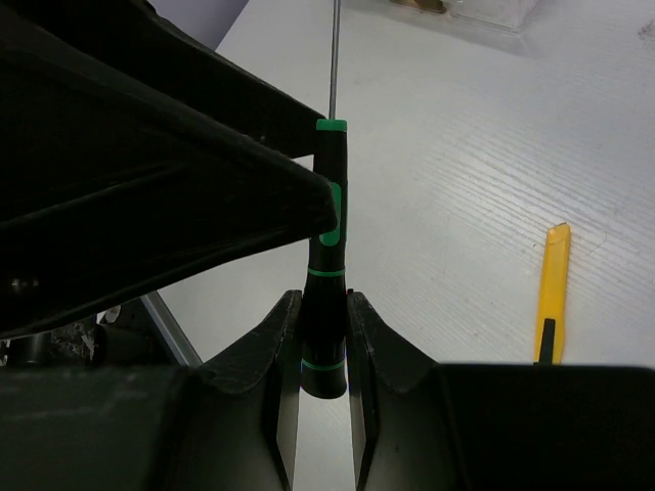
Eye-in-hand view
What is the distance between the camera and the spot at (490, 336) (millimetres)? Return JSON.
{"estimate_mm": 275}
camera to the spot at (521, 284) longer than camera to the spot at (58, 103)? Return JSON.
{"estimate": true}
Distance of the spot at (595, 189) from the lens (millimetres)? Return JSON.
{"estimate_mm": 268}
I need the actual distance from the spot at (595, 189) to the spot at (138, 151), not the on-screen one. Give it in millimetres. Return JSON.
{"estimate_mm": 289}
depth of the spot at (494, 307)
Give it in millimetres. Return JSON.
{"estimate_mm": 280}
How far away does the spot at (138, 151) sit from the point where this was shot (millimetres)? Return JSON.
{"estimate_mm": 81}
